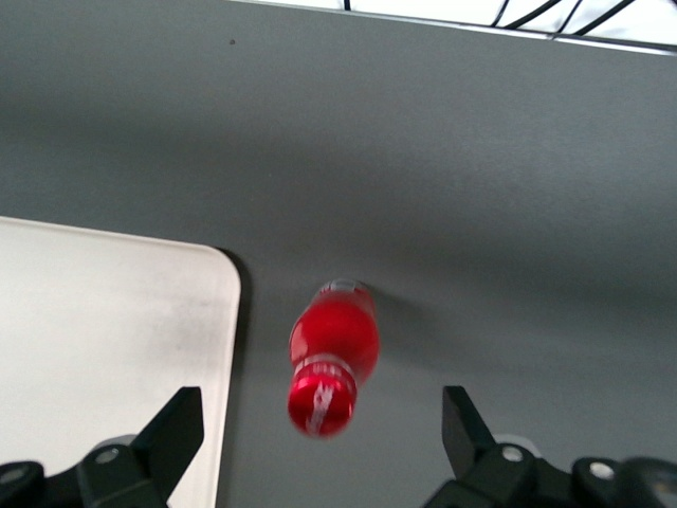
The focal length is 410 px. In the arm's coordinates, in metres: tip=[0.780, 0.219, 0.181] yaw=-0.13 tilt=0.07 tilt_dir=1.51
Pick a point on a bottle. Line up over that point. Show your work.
Bottle: at (330, 355)
Going straight down, the gripper lands at: (319, 386)
Error right in the image ≈ 0.004 m
Error up in the image ≈ 0.009 m
Image right, in the arm's axes = (cos(yaw), sin(yaw)) = (cos(-0.13), sin(-0.13)) = (0.992, -0.130)
Image up, in the arm's axes = (-sin(yaw), cos(yaw)) = (0.130, 0.992)
Move = error right · image right + error up · image up = 0.004 · (0.992, -0.130) + 0.009 · (0.130, 0.992) = (0.005, 0.008) m
New position = tip + move = (0.780, 0.219) + (0.005, 0.008) = (0.785, 0.227) m
Length of the move = √(0.005² + 0.008²) = 0.009 m
Lined up to begin with (within 0.02 m)? 0.009 < 0.02, so yes
